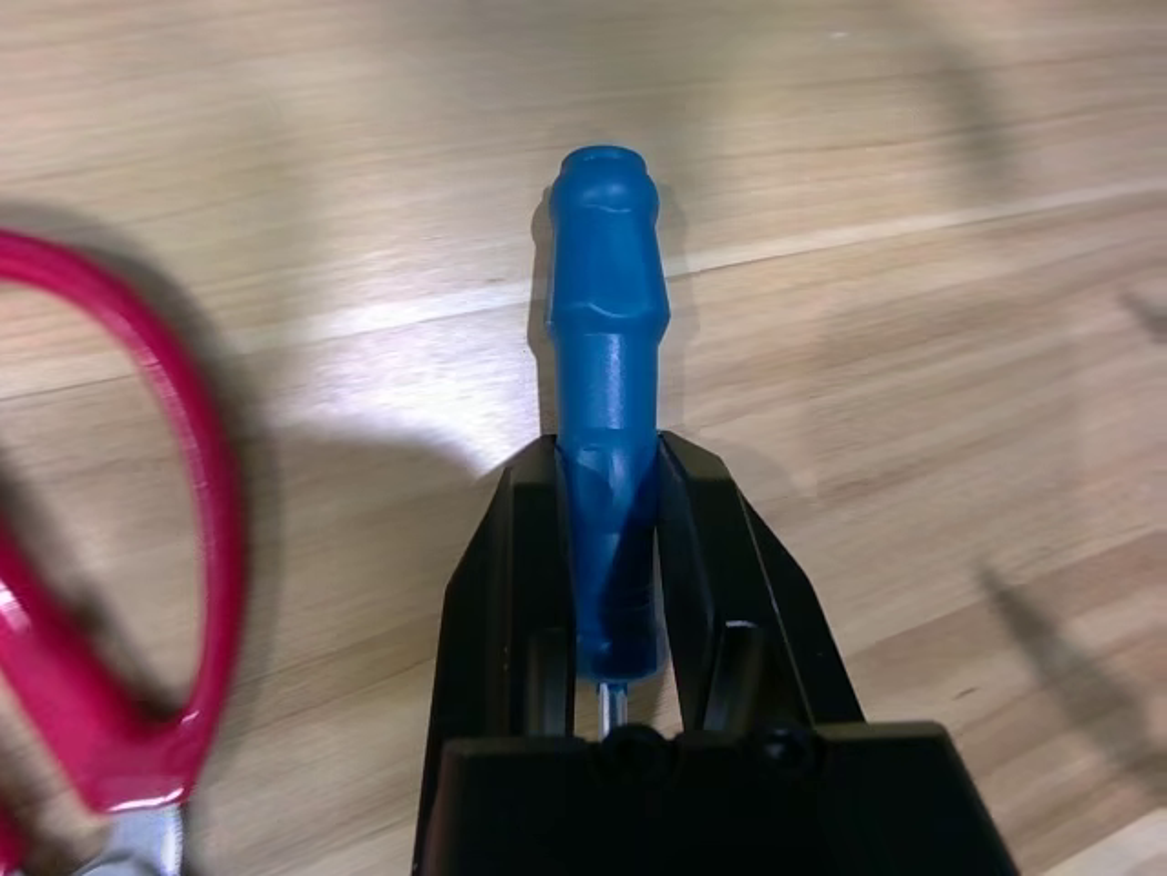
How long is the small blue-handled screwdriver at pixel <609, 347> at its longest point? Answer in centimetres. 9.2 centimetres
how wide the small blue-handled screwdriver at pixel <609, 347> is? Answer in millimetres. 16 millimetres
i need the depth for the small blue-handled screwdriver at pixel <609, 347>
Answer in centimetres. 11.7 centimetres
